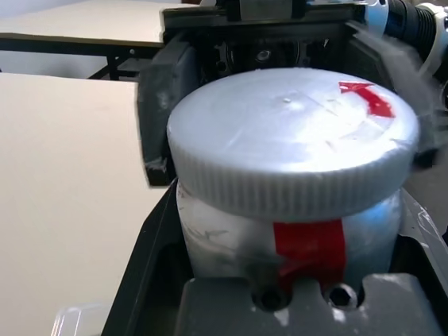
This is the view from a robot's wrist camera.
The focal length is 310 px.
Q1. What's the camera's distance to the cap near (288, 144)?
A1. Depth: 6.7 cm.

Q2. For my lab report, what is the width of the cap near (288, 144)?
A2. 5.5 cm or so.

